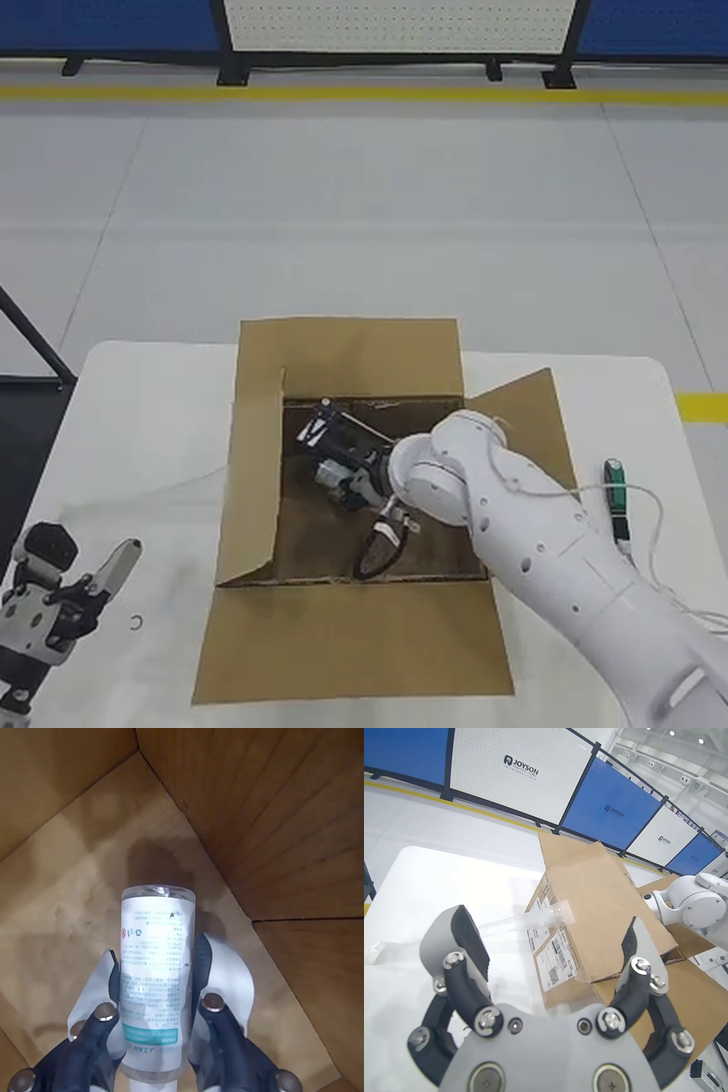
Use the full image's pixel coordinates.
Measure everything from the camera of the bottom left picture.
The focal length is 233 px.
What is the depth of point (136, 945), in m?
0.10
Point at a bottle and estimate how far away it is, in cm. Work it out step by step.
Position in the image: (156, 919)
Opposite edges: (153, 1084), (158, 885)
Size in the image = sqrt((158 - 153)^2 + (1084 - 885)^2) = 199 px
Actual size ≈ 9.1 cm
Depth = focal length * actual size / size in the image = 233 * 9.1 / 199 = 10.7 cm
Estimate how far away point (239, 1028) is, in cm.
7.9
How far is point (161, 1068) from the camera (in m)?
0.11
